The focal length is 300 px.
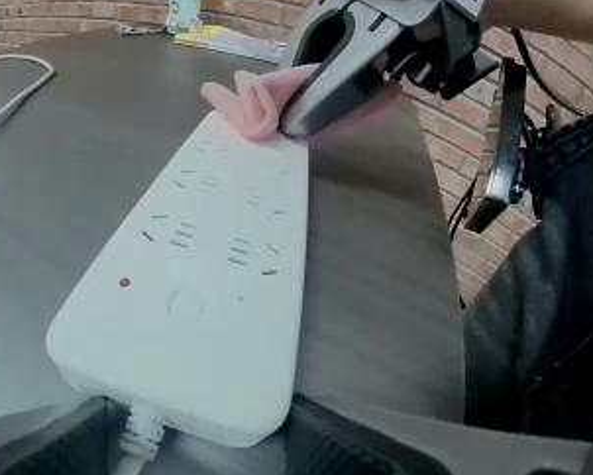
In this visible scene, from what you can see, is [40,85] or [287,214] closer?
[287,214]

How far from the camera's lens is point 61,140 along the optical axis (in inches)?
7.55

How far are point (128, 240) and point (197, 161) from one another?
6.2cm

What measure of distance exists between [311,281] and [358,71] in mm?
129

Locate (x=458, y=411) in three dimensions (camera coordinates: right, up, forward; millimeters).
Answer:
(89, -86, 141)

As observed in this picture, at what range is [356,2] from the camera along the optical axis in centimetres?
17.9

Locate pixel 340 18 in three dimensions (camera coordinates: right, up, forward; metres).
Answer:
(0.039, 0.153, 0.193)

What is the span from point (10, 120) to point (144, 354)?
0.29 m

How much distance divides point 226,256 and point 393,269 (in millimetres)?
122

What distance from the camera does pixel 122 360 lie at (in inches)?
3.28

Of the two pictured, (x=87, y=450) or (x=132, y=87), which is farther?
(x=132, y=87)

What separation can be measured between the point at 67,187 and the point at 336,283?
183mm

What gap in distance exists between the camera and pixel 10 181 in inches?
5.58

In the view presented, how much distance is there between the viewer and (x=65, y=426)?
48 millimetres

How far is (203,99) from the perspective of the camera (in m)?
0.33

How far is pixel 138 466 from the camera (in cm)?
7.4

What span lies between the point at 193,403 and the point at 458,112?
0.84m

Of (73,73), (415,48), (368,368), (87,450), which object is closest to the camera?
(87,450)

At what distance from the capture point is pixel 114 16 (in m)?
0.73

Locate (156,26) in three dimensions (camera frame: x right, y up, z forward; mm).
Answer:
(-339, 590, 656)

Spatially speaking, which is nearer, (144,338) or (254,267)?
(144,338)

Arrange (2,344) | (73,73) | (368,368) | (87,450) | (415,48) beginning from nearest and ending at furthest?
1. (87,450)
2. (2,344)
3. (368,368)
4. (415,48)
5. (73,73)

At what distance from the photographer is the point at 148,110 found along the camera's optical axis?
26.9 centimetres
